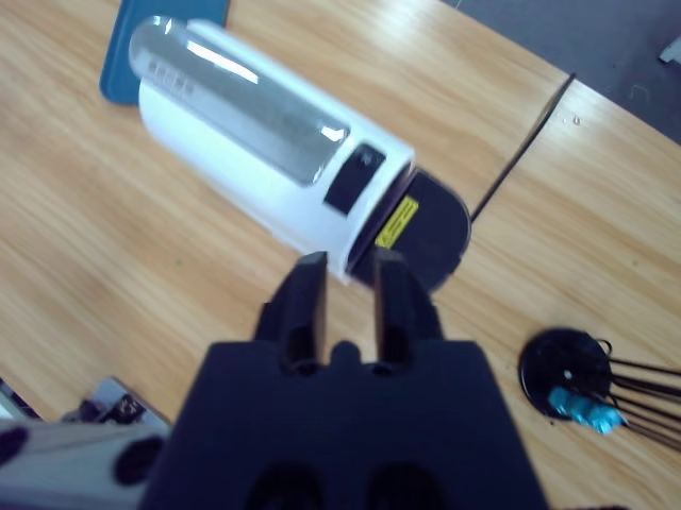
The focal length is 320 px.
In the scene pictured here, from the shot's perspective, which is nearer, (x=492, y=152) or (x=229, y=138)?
(x=229, y=138)

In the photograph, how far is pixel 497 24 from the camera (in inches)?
49.22

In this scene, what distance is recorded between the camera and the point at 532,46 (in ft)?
4.050

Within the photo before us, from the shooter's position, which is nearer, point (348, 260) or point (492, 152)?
point (348, 260)

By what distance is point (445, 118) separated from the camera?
43.5 cm

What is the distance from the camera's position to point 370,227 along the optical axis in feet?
0.819

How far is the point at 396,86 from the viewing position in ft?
1.453

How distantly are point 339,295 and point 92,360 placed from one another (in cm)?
34.1

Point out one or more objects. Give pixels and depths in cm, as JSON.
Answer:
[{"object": "machine", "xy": [267, 139], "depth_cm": 20.9}]

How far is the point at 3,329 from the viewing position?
1.393 ft

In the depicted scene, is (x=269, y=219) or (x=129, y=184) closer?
(x=269, y=219)

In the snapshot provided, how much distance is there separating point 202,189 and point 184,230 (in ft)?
0.201

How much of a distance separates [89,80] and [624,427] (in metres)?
0.878

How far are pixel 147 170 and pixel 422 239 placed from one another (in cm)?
41.0

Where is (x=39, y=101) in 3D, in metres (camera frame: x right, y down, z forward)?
(-0.472, -0.258, 0.462)

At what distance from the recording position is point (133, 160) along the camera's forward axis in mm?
445

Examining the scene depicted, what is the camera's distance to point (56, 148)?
1.484ft

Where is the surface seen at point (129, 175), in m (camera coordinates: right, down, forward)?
(-0.310, -0.133, 0.443)
